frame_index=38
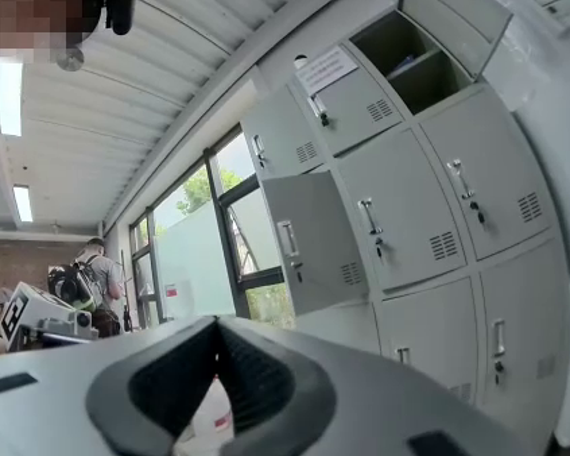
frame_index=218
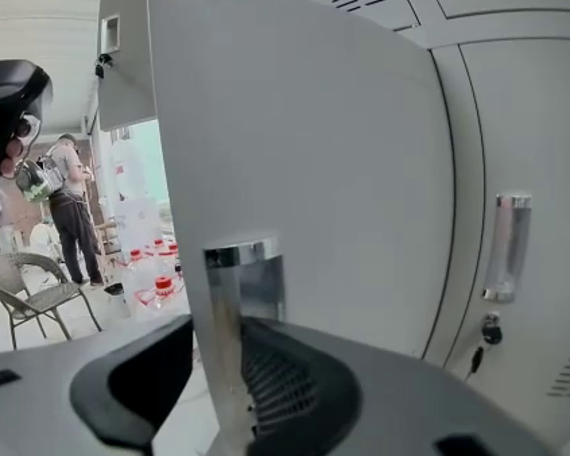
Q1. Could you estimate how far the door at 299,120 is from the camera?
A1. 0.11 metres.

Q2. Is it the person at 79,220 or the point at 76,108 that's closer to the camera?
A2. The person at 79,220.

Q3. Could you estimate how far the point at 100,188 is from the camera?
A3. 2.05 metres.

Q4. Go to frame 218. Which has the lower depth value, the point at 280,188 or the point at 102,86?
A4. The point at 280,188.

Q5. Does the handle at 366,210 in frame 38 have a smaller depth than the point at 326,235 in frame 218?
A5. No.

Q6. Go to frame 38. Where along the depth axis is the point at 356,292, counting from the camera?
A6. 0.63 metres.

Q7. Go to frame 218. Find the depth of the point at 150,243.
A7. 1.40 metres.

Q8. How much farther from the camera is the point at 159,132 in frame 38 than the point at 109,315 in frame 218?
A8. 0.76 metres.

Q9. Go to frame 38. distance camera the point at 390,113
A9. 0.61 metres.

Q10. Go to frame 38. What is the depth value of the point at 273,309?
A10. 1.78 metres.

